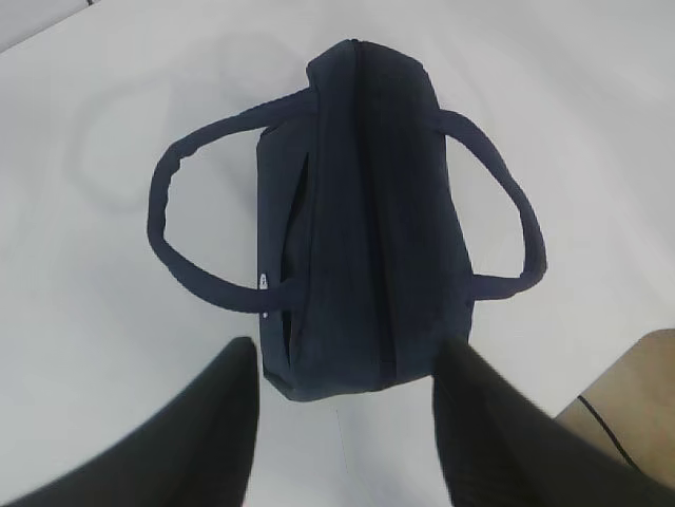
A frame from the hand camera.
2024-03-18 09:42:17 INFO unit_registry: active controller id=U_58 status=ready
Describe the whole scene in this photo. A dark navy fabric bag with two looped handles lies on a white surface, with its handles spread out to either side. Two dark, blurry gripper fingers reach in from the bottom edge. A brown area with a thin dark line is visible in the lower right corner.
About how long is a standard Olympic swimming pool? A standard Olympic swimming pool is 50 metres long.
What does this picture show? It shows a dark fabric bag with two handles lying on a white surface in front of a gripper's fingers.
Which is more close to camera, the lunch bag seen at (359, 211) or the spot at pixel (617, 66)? lunch bag seen at (359, 211)
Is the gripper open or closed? The gripper is open.
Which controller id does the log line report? The log line reports controller id U_58.
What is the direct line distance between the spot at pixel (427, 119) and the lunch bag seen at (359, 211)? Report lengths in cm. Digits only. 8.5
